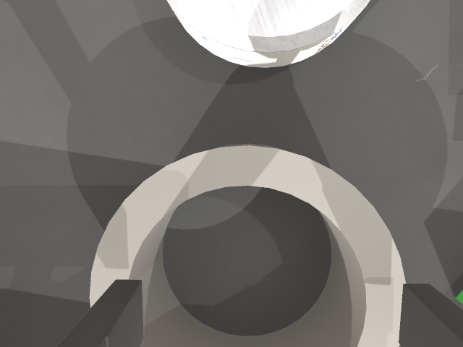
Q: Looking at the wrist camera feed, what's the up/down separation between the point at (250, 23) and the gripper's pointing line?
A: up: 0.085 m
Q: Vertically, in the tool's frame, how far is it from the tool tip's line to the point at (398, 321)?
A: down: 0.009 m
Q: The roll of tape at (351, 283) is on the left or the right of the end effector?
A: right
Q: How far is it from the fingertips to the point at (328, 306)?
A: 0.058 m
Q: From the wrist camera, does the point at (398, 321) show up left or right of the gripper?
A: right
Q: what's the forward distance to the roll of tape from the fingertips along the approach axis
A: 0.028 m
